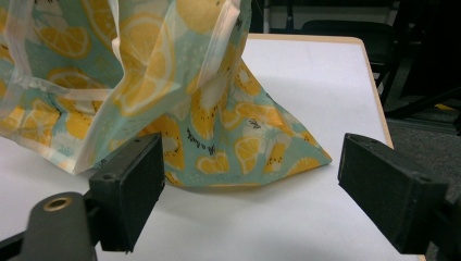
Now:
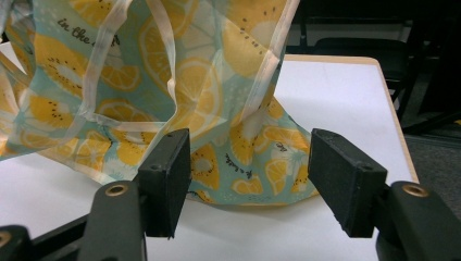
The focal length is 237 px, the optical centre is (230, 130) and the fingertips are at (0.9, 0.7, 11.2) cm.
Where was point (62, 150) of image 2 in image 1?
[6, 123]
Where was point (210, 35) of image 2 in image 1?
out of view
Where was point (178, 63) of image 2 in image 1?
[125, 19]
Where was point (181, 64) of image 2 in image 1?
[128, 21]
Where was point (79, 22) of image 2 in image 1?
out of view
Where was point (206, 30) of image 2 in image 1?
out of view
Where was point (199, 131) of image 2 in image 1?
[150, 98]
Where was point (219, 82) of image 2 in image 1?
[171, 40]
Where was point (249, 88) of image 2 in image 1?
[205, 47]
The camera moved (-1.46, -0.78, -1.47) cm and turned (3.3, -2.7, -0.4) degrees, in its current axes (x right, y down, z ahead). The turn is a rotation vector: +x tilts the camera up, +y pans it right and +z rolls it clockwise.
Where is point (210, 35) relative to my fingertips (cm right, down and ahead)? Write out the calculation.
Same point in image 1: out of view, so can't triangulate
Depth ≈ 10.5 cm
Right of the camera = (x - centre x) · depth / focal length = (210 - 230) · 10.5 / 237 = -0.9 cm
Down from the camera = (y - centre y) · depth / focal length = (35 - 130) · 10.5 / 237 = -4.2 cm
From the fingertips = (right, down, depth) - fingertips = (-0.9, -4.2, 10.5) - (0.9, 0.7, 11.2) = (-1.8, -4.9, -0.7) cm
Would closing now pinch that exact spot? no
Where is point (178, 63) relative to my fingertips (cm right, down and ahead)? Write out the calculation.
Same point in image 1: (125, 19)
Lens distortion: small
Corrected for the turn = (125, 19) rotated by (-3.3, 2.7, 0.4) degrees = (141, 36)
Disparity in x = 141 - 178 = -37 px
Pixels from centre = 141 - 230 = -89 px
Depth = (focal length · move right - pixels from centre · move ahead) / disparity = (237 · (-1.46) - (-89) · (-1.47)) / (-37) = (-346.02 - 130.83) / (-37) = -476.85 / (-37) = 12.9 cm
Right of the camera = (x - centre x) · depth / focal length = (178 - 230) · 12.9 / 237 = -2.8 cm
Down from the camera = (y - centre y) · depth / focal length = (63 - 130) · 12.9 / 237 = -3.6 cm
From the fingertips = (right, down, depth) - fingertips = (-2.8, -3.6, 12.9) - (0.9, 0.7, 11.2) = (-3.7, -4.3, 1.7) cm
Would closing now pinch that exact spot? no
